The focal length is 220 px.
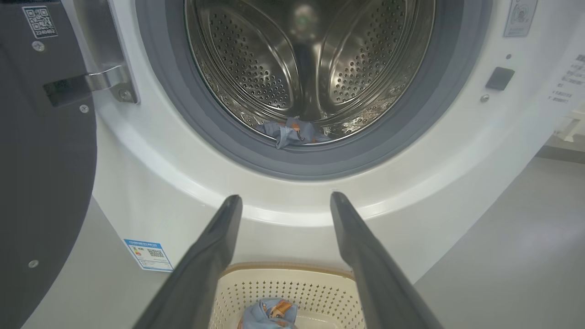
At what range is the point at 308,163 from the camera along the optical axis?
0.974ft

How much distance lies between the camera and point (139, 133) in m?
0.261

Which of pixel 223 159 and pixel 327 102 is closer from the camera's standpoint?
pixel 223 159

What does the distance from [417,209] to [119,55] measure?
40.1cm

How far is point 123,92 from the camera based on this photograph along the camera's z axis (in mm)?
230

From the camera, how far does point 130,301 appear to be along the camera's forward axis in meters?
0.412

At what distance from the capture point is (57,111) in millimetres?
169

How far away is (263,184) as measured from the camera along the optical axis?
315 mm

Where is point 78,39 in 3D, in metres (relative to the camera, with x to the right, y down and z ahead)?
(-0.178, -0.101, 0.173)

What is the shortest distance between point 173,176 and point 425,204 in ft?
1.129

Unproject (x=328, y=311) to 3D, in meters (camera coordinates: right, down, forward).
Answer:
(0.069, 0.291, 0.421)

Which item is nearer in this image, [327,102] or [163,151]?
[163,151]

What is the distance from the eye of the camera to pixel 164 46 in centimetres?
20.9

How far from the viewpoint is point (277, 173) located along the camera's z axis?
305 millimetres

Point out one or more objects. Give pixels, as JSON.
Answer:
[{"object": "drum", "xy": [256, 68]}]

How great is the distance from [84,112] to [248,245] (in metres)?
0.282

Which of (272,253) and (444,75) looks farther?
(272,253)

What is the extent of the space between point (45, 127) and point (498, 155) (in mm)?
449
